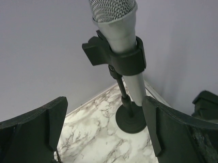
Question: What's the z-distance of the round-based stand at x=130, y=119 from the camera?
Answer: 43.9 cm, roughly.

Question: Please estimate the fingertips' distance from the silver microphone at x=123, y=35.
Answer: 7.3 cm, roughly.

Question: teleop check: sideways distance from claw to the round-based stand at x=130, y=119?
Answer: That's 7.6 cm right.

